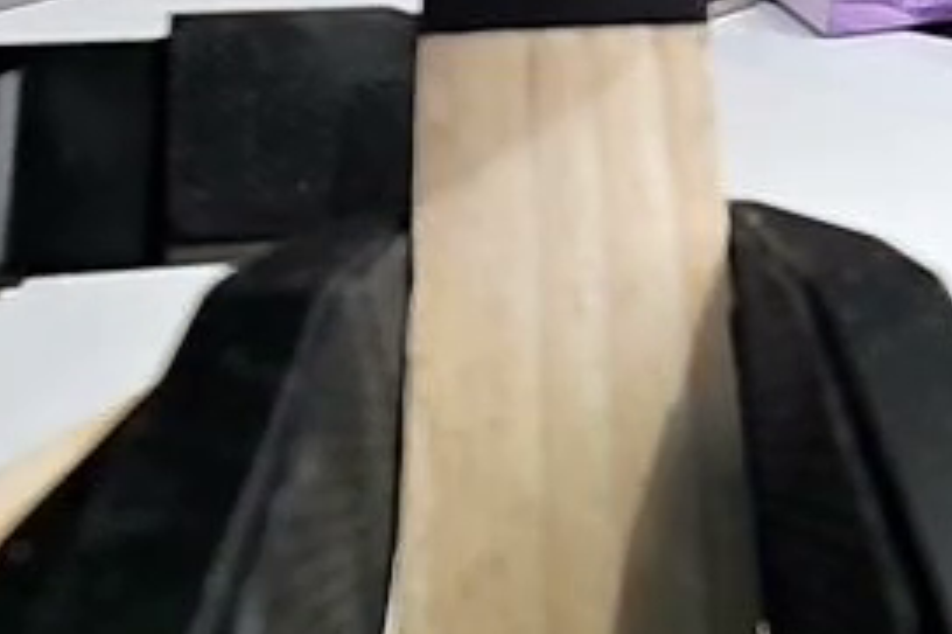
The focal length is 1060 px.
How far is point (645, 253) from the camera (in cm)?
9.0
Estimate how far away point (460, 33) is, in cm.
9.8
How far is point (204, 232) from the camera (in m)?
0.120
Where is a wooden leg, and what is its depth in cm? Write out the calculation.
Position in the image: (575, 502)
Edge pixels: (407, 432), (740, 432)
Span in the image = 740 - 407 = 333 px
Physical span ≈ 2.7 cm
Distance from the camera = focal length * physical span / span in the image = 1060 * 2.7 / 333 = 8.6 cm
